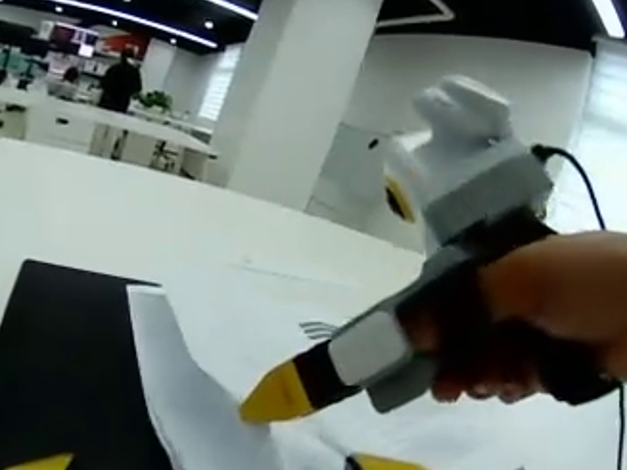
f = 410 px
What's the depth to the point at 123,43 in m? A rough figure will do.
around 5.8 meters
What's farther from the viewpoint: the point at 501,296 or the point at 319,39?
the point at 319,39
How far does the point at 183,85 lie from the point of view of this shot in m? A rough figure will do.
around 6.2 meters
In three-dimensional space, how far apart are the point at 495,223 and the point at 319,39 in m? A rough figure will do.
around 3.1 meters
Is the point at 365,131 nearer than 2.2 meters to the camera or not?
no
